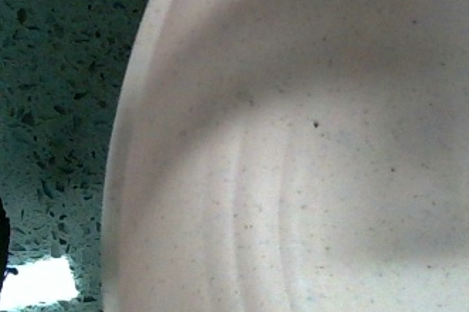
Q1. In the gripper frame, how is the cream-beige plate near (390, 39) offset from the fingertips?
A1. right 2.8 centimetres; up 2.7 centimetres; forward 1.8 centimetres

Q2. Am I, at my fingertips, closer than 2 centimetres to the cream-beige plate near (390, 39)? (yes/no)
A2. no

